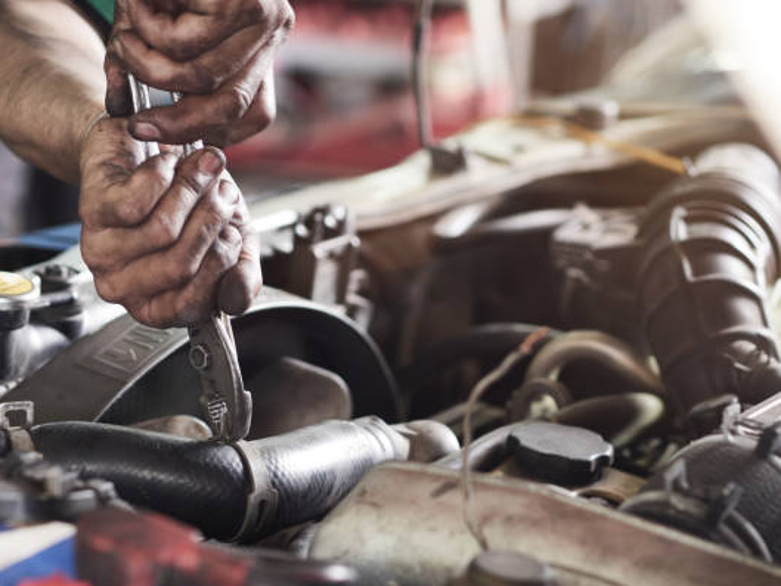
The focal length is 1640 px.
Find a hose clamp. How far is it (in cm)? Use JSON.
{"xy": [256, 492], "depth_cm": 87.3}
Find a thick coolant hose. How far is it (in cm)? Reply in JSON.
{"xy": [223, 468], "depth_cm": 87.1}
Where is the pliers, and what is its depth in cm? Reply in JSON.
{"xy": [208, 331], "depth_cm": 92.5}
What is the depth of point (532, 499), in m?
0.799
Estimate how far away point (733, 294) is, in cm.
112.4
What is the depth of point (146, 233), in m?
0.919
